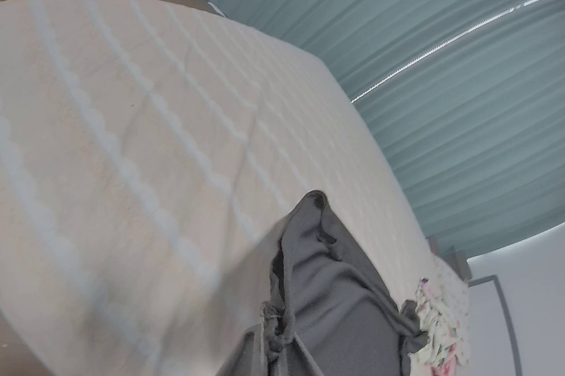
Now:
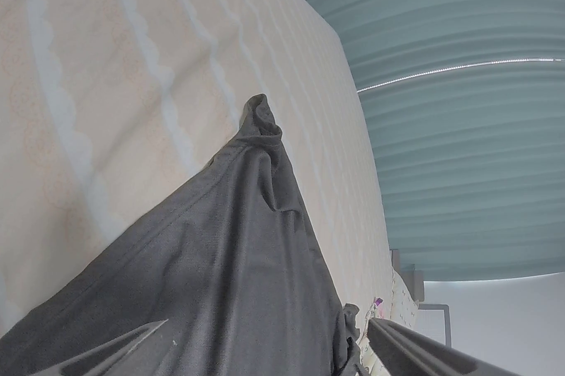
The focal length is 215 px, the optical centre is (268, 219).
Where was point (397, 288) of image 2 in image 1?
[442, 270]
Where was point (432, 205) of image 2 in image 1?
[452, 184]
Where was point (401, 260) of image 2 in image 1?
[440, 245]
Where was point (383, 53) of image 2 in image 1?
[365, 62]
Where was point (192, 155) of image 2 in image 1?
[271, 180]
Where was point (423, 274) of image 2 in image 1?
[464, 253]
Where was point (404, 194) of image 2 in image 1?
[423, 181]
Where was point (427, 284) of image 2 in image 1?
[470, 261]
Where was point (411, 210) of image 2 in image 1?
[435, 195]
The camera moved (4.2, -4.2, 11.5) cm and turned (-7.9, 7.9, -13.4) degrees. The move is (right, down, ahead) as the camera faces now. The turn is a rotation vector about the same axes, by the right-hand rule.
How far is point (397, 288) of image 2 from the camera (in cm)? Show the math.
Match in image 1: (442, 270)
Lens distortion: too large to triangulate
Estimated depth ≈ 131.1 cm
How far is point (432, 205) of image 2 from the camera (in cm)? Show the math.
Match in image 1: (452, 184)
Lens distortion: too large to triangulate
Estimated depth ≈ 136.4 cm
